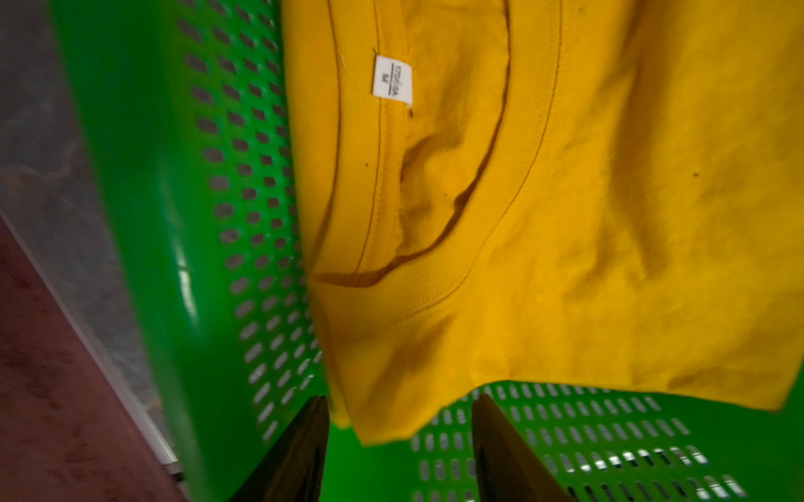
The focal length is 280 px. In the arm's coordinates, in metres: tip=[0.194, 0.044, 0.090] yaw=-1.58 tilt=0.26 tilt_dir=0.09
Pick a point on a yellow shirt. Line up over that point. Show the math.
Yellow shirt: pixel (522, 218)
Going straight down, the gripper lands at: (400, 370)
Error right in the image ≈ 0.051 m
Error up in the image ≈ 0.056 m
Image right, in the arm's axes = (cos(yaw), sin(yaw)) = (cos(-1.58), sin(-1.58)) = (-0.009, -1.000)
Image up, in the arm's axes = (-sin(yaw), cos(yaw)) = (1.000, -0.009)
Move = error right · image right + error up · image up = 0.051 · (-0.009, -1.000) + 0.056 · (1.000, -0.009) = (0.056, -0.052) m
Target = tip + move = (0.194, 0.044) + (0.056, -0.052) = (0.250, -0.008) m
Distance to move = √(0.056² + (-0.052)²) = 0.076 m
Lined up before the move (within 0.02 m)? 0.076 ≥ 0.02, so no
